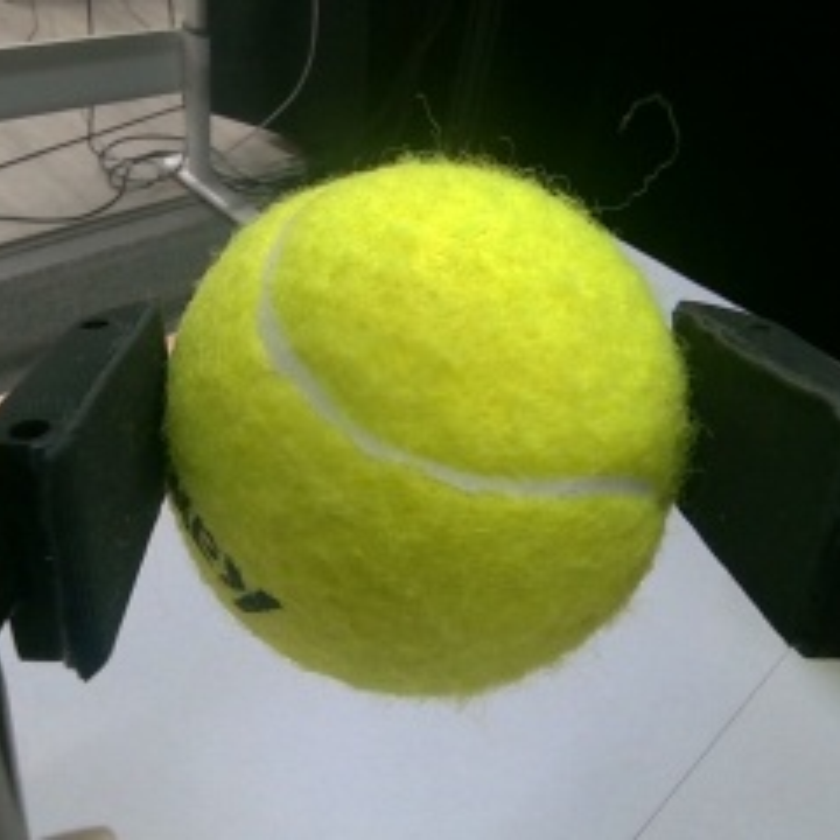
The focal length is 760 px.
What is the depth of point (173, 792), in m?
0.287
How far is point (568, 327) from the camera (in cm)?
6.7
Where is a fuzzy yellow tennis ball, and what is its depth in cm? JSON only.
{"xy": [425, 383], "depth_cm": 6.3}
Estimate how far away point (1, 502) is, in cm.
7.0
